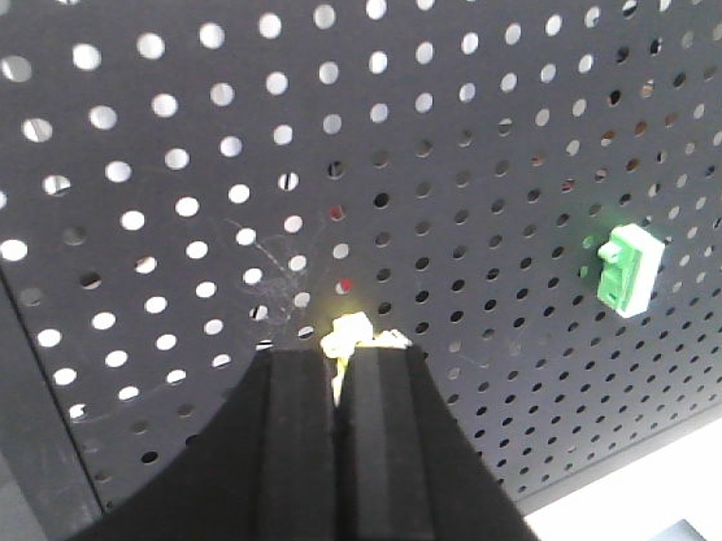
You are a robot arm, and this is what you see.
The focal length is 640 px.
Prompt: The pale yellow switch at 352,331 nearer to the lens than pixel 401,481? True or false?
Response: False.

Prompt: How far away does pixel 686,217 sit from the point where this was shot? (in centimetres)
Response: 29.2cm.

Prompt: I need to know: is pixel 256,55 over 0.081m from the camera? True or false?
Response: True.

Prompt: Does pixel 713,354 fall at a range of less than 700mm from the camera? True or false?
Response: True.

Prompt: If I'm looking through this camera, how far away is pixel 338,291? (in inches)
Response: 9.0in.

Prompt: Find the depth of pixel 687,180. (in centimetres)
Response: 27.9cm.

